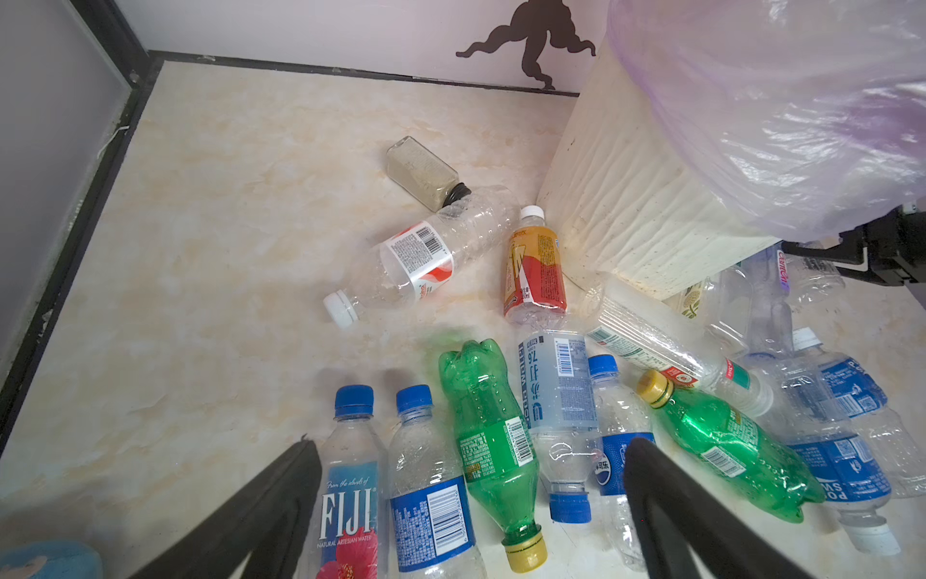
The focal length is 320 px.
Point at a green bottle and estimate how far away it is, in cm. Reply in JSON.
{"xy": [493, 441], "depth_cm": 24.6}
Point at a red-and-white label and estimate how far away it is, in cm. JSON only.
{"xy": [419, 250], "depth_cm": 30.5}
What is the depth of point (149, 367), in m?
0.27
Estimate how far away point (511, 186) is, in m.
0.45
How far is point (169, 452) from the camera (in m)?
0.25
